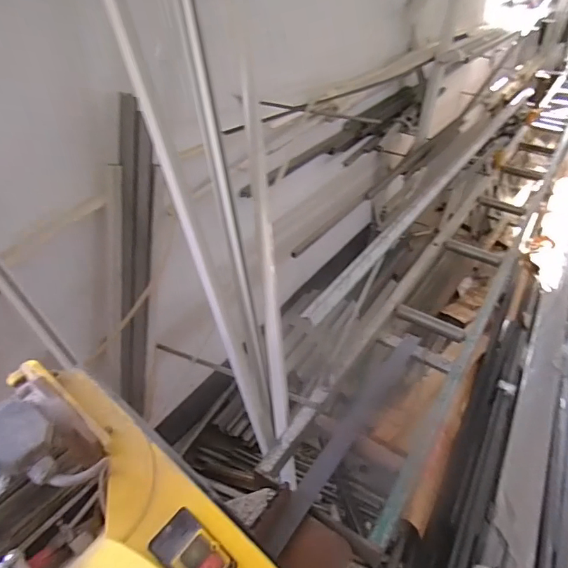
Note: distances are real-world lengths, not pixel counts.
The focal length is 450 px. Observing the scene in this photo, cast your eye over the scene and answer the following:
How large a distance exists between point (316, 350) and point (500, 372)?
88.1 cm

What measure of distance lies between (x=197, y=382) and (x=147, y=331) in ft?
1.91

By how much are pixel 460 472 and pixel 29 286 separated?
1.45m

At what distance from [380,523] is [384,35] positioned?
1962mm

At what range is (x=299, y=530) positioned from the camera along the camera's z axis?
711mm

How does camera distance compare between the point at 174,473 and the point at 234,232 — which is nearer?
the point at 174,473

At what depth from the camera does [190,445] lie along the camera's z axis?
1.50 meters

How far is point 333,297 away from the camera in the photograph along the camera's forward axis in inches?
46.40

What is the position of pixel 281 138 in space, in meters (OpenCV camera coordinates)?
(-0.009, -0.434, 1.326)

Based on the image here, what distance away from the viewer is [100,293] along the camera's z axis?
93.5 cm

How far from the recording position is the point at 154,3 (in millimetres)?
656

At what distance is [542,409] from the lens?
1.86 m

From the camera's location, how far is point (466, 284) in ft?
8.40

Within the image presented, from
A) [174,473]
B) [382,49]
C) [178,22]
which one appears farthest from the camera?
[382,49]

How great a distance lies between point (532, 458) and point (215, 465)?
1.15 meters

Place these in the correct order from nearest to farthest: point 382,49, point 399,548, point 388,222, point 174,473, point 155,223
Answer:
point 174,473, point 155,223, point 399,548, point 388,222, point 382,49

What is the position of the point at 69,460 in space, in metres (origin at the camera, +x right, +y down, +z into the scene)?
(-0.243, 0.200, 0.505)

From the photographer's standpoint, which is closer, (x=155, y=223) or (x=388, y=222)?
(x=155, y=223)

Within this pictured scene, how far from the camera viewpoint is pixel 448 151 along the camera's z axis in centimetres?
256.3

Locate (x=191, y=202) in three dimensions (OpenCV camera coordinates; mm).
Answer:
(-158, -138, 761)

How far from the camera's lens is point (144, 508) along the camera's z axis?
1.662 feet

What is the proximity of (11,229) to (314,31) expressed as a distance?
1534mm
